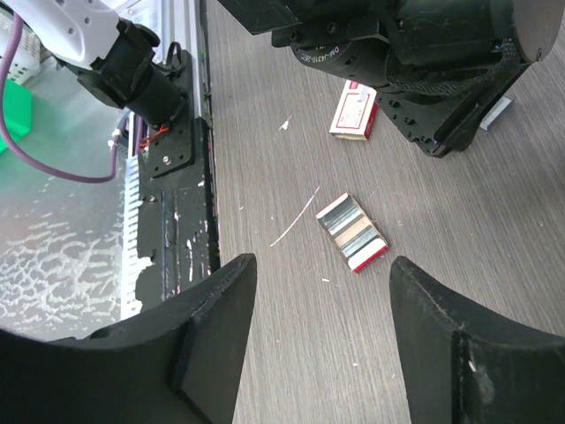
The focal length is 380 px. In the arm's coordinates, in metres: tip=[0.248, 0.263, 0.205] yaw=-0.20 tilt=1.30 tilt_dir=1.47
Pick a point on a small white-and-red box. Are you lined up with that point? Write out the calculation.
Small white-and-red box: pixel (357, 106)
Spot straight below the gripper: (404, 325)
Error right in the picture ≈ -0.028 m
Error up in the picture ≈ 0.219 m
Picture right, in the arm's axes = (cos(yaw), sin(yaw)) = (cos(-0.20), sin(-0.20)) = (0.980, -0.199)
Picture up, in the arm's axes = (-sin(yaw), cos(yaw)) = (0.199, 0.980)
Move = error right × picture right + error up × picture up = -0.028 × (0.980, -0.199) + 0.219 × (0.199, 0.980) = (0.016, 0.220) m
New position = tip + move = (0.248, 0.263) + (0.016, 0.220) = (0.264, 0.483) m
Distance to move = √(0.016² + 0.220²) = 0.221 m
Lined up (within 0.02 m)? 0.221 ≥ 0.02, so no
